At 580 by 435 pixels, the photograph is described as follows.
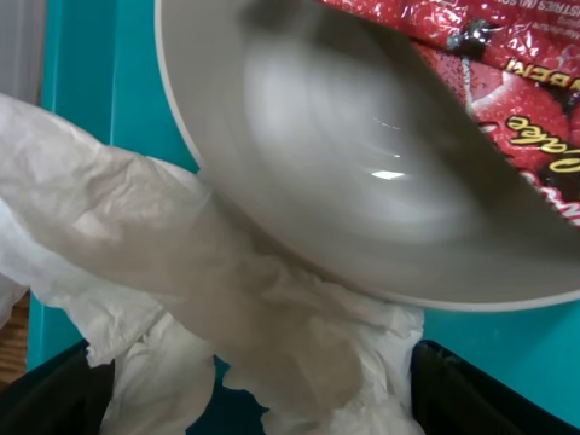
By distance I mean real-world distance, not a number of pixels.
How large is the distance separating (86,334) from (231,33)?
8.4cm

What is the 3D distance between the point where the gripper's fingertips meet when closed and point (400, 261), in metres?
0.041

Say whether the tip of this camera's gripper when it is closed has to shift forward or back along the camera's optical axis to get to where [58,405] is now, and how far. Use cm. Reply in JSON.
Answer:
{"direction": "back", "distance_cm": 2.6}

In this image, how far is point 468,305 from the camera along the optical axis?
0.236 feet

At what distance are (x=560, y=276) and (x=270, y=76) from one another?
0.295 ft

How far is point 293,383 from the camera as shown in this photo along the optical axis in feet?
0.292

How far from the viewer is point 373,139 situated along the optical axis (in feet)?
0.402

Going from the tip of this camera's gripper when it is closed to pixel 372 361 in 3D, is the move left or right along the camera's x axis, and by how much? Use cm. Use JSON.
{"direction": "right", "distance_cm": 2.6}

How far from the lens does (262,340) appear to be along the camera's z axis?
9.3cm

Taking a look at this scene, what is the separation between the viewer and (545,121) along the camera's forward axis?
0.083 meters

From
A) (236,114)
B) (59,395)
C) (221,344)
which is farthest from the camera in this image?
(236,114)

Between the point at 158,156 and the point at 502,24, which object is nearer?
the point at 502,24

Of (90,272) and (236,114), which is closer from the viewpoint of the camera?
(90,272)

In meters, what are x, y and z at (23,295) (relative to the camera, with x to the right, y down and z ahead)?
(-0.092, 0.027, 0.129)

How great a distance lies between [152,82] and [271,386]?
0.337ft

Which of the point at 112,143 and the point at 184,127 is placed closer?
the point at 184,127

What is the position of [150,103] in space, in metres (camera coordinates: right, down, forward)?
(-0.047, -0.039, 0.130)

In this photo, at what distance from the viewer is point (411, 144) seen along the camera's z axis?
4.80 inches

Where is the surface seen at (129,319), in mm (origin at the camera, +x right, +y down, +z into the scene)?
(-37, 23, 87)

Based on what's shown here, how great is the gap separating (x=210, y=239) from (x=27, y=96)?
0.309 feet

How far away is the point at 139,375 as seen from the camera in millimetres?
87

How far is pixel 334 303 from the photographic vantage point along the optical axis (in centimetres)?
9.3

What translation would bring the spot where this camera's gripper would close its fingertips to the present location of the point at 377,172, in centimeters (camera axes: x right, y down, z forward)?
(3.4, -4.8, 2.7)

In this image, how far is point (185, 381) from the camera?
90 millimetres

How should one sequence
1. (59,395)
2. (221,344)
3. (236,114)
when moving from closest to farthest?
(59,395) → (221,344) → (236,114)

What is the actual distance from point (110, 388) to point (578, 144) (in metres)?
0.112
